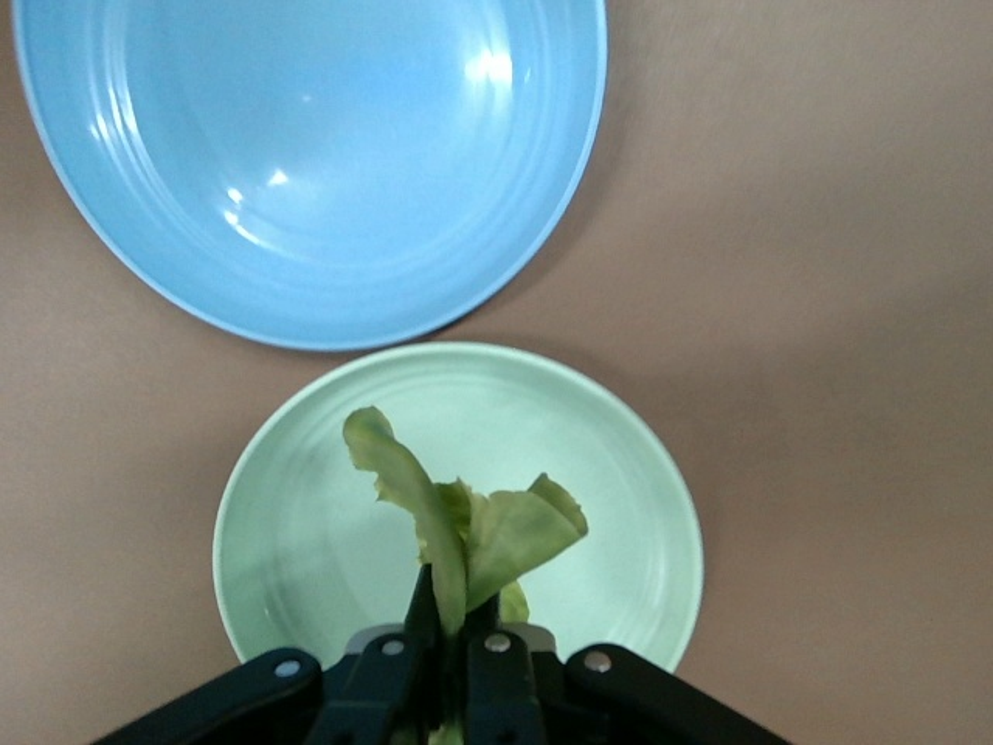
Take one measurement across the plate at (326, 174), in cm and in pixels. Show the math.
Actual span ≈ 18.4 cm
Edge pixels: (59, 175), (581, 175)
Apparent span = 581 - 59 = 522 px
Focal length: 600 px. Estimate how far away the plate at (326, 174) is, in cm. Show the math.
Depth = focal length * actual span / apparent span = 600 * 18.4 / 522 = 21.1 cm
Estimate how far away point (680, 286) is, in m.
0.240
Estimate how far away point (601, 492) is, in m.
0.237
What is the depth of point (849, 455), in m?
0.253
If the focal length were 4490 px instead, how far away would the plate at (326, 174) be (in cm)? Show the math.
Depth = focal length * actual span / apparent span = 4490 * 18.4 / 522 = 158.3 cm
